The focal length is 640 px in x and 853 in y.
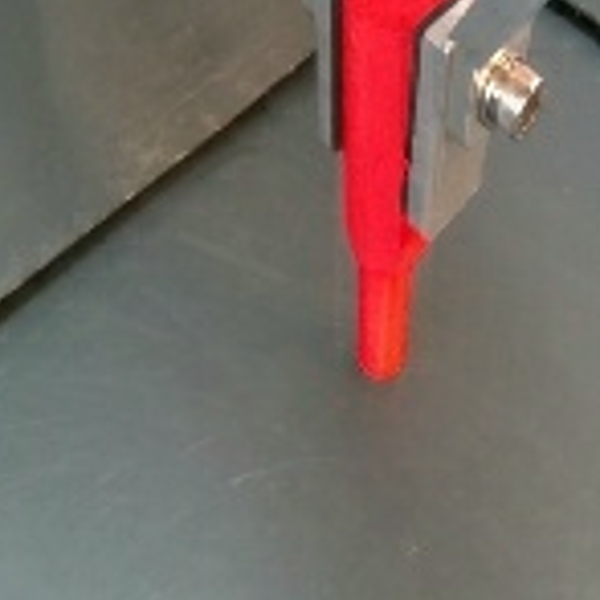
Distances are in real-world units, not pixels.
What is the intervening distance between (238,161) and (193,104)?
22mm

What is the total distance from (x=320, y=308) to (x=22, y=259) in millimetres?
95

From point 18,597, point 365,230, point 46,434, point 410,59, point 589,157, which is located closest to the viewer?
point 410,59

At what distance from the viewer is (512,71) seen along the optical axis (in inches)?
4.32

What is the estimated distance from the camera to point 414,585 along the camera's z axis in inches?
6.64

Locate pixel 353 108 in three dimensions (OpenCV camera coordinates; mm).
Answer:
(11, -31, 135)

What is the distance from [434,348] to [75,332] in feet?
0.376

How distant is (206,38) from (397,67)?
0.131 metres

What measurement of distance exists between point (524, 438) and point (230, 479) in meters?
0.086

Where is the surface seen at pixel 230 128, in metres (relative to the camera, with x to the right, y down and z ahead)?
(-0.026, -0.050, 0.250)

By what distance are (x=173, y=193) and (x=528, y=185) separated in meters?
0.130

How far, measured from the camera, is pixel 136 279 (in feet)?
0.718

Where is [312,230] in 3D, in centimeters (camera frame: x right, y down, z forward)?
(0.5, -1.8, 22.6)

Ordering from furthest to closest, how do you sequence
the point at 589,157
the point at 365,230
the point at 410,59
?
the point at 589,157, the point at 365,230, the point at 410,59

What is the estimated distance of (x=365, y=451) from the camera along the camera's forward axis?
0.613 ft

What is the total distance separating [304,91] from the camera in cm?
25.9

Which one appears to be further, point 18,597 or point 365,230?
point 18,597

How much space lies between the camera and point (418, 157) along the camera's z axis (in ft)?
0.411

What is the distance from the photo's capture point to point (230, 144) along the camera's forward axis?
0.807ft

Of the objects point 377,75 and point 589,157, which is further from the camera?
point 589,157

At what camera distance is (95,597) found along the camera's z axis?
172 mm

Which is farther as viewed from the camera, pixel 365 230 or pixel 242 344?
pixel 242 344

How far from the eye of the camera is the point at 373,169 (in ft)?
0.458
